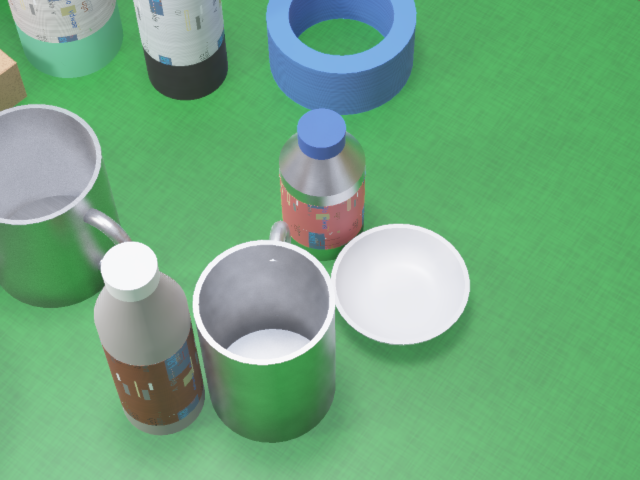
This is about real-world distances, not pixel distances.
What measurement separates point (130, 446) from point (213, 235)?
162 millimetres

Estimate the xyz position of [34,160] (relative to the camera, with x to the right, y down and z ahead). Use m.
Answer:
(-0.191, -0.053, 0.903)

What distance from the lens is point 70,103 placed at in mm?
989

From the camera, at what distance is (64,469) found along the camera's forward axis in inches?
33.02

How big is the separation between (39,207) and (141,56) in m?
0.150

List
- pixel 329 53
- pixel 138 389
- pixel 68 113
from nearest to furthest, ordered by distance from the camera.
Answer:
1. pixel 138 389
2. pixel 68 113
3. pixel 329 53

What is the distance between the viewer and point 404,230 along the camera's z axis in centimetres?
90.1

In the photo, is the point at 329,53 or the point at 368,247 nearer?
the point at 368,247

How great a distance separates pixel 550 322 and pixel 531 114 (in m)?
0.171

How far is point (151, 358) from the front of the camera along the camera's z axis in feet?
2.495

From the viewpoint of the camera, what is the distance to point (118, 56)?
39.83 inches

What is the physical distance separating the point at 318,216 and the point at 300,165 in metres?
0.041

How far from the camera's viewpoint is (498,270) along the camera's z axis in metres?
0.910

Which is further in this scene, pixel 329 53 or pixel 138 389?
pixel 329 53

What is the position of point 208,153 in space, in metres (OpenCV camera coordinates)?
(-0.080, -0.062, 0.964)

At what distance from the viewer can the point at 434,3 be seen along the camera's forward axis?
103.5 cm

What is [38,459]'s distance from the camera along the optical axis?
843mm

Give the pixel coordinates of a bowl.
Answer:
(400, 284)
